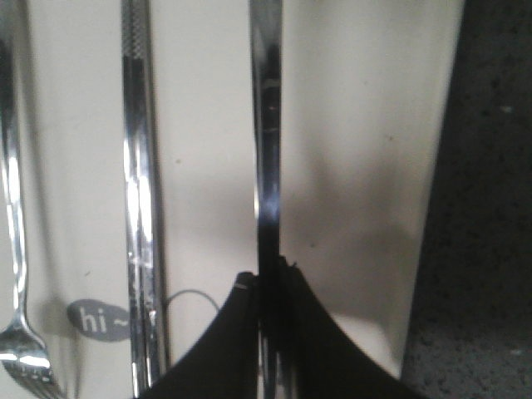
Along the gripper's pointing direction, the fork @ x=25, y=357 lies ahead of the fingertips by 2.9 cm.
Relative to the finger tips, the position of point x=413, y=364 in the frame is lower.
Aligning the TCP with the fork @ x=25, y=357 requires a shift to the left.
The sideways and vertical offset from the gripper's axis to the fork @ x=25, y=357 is 9.6 cm to the left and 4.7 cm down.
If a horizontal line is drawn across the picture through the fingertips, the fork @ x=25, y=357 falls below it.
